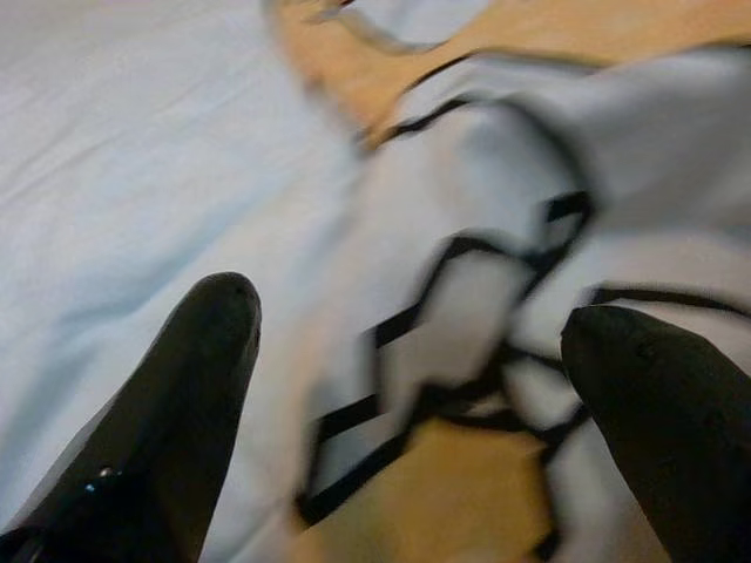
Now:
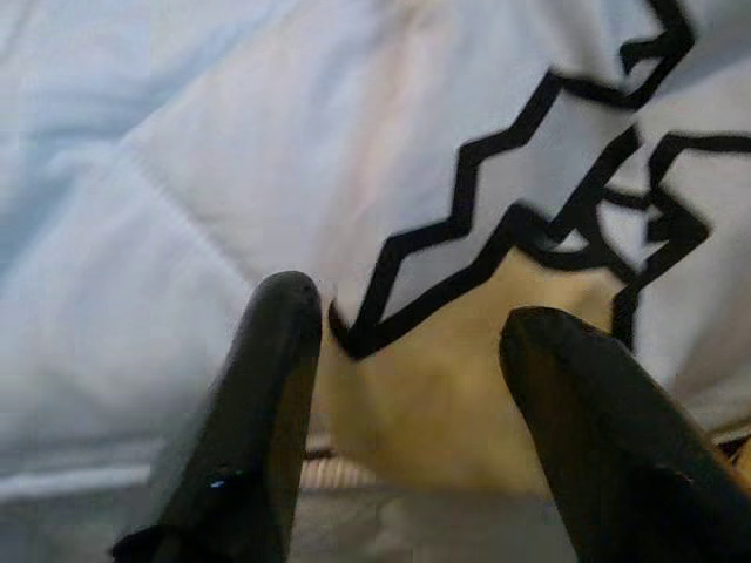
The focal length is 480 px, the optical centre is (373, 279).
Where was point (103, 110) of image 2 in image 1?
[121, 290]
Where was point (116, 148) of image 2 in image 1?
[130, 325]
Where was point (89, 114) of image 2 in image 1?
[109, 294]
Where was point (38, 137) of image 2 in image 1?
[68, 318]
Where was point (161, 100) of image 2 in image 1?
[167, 279]
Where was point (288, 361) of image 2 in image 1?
on the gripper
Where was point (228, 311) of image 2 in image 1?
hidden
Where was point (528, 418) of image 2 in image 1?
on the gripper
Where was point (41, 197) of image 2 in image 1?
[68, 373]
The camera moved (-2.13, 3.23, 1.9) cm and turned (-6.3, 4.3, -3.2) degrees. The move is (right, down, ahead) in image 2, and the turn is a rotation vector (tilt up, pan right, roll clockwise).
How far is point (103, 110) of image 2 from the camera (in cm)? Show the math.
Same point in image 1: (121, 290)
Lens distortion: small
Corrected for the turn = (121, 290) rotated by (6.3, -4.3, 3.2) degrees = (73, 221)
Disparity in y = 221 − 110 = 111 px
Pixels from centre = 221 − 279 = -58 px
Depth = (focal length × move down − pixels from centre × move ahead) ÷ disparity = (480 × 3.23 − (-58) × 1.9) ÷ 111 = (1550.4 − (-110.2)) ÷ 111 = 1660.6 ÷ 111 = 15.0 cm
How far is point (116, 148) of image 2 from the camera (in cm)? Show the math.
Same point in image 1: (130, 325)
Lens distortion: small
Corrected for the turn = (130, 325) rotated by (6.3, -4.3, 3.2) degrees = (83, 258)
Disparity in y = 258 − 148 = 110 px
Pixels from centre = 258 − 279 = -21 px
Depth = (focal length × move down − pixels from centre × move ahead) ÷ disparity = (480 × 3.23 − (-21) × 1.9) ÷ 110 = (1550.4 − (-39.9)) ÷ 110 = 1590.3 ÷ 110 = 14.5 cm
